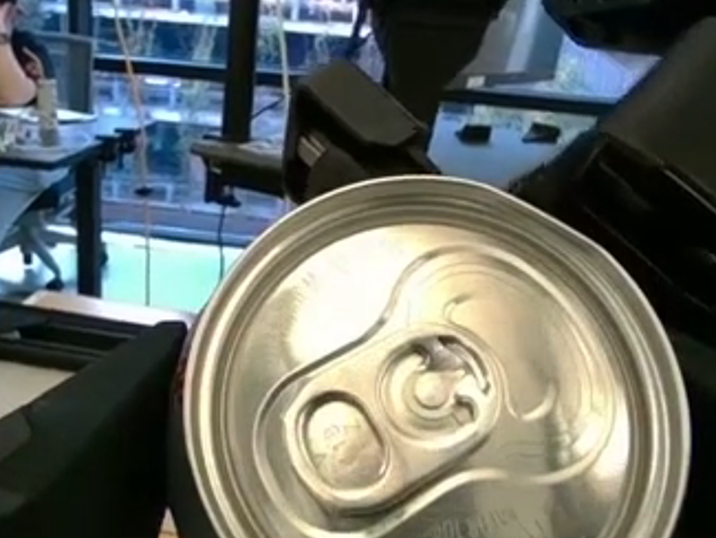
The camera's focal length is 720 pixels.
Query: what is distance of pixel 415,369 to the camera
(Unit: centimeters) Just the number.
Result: 8.6
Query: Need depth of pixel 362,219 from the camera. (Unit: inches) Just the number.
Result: 3.6
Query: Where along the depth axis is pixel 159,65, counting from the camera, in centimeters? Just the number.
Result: 297.7
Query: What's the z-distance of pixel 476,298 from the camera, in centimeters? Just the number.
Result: 9.0
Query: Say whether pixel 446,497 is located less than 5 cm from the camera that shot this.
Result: no
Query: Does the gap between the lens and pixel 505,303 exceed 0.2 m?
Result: no
